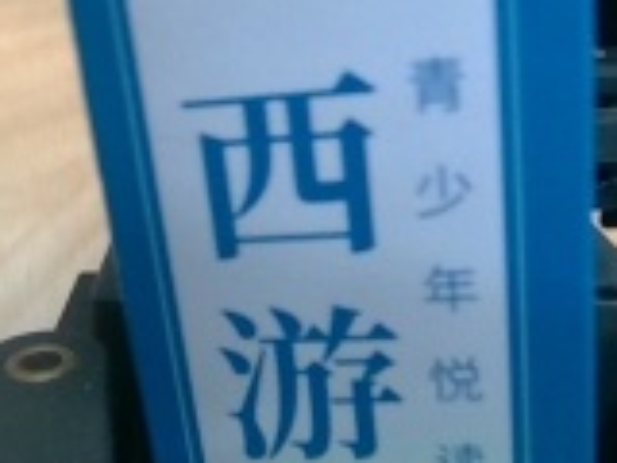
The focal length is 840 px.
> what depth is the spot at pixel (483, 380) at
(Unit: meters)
Depth: 0.064 m.
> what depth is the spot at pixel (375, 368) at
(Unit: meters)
Depth: 0.064 m.
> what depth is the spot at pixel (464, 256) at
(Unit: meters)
Depth: 0.059 m.
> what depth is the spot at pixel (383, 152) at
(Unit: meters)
Depth: 0.056 m.
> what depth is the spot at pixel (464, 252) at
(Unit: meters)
Depth: 0.059 m.
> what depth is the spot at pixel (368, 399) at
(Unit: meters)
Depth: 0.065 m.
